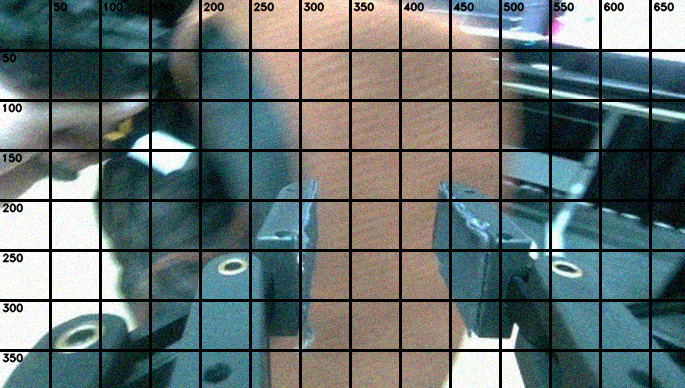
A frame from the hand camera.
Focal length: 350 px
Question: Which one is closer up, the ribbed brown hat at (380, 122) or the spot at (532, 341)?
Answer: the spot at (532, 341)

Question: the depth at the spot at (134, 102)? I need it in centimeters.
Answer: 18.7 centimetres

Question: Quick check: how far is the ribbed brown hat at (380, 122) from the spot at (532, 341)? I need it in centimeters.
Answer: 11.1 centimetres

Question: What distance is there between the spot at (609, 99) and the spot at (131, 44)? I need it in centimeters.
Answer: 129.6 centimetres

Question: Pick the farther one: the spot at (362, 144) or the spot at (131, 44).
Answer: the spot at (131, 44)

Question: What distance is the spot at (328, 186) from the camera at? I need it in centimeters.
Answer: 16.2 centimetres

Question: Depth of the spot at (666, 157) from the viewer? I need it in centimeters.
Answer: 177.9 centimetres

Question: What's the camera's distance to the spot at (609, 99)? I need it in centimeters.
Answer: 106.4 centimetres

